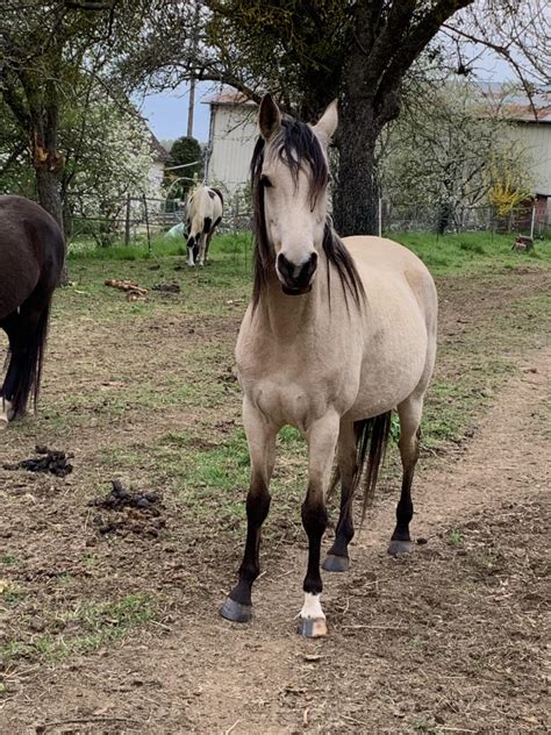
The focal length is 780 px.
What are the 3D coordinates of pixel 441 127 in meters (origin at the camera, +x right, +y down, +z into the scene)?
(5.05, -7.33, 23.86)

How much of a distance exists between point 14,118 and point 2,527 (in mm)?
12710

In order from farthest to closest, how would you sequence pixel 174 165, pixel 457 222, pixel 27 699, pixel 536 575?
pixel 174 165 → pixel 457 222 → pixel 536 575 → pixel 27 699

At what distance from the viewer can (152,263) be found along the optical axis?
629 inches

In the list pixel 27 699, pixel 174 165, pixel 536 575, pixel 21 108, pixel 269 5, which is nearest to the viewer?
pixel 27 699

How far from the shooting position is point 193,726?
2432 mm

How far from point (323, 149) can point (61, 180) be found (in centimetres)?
1486

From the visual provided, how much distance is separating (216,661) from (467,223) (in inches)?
1119

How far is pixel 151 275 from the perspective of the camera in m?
14.1

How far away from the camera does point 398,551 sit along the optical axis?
3.90m

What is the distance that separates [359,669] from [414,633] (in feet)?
1.23

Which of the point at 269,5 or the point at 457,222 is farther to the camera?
the point at 457,222

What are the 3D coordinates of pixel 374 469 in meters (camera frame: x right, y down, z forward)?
(0.52, 0.53, 4.08)

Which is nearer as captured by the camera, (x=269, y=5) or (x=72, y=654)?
(x=72, y=654)

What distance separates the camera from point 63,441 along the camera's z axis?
5297 mm

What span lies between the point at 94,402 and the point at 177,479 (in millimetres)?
1804

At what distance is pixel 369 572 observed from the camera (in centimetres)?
368

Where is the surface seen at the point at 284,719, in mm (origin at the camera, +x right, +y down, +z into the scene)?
(28, 1120, 2490)

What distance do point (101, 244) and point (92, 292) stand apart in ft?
22.6

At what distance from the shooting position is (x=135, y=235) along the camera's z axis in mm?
19672

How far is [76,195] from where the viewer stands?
1797 centimetres

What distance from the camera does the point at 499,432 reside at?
19.5 feet

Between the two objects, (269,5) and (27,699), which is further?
(269,5)
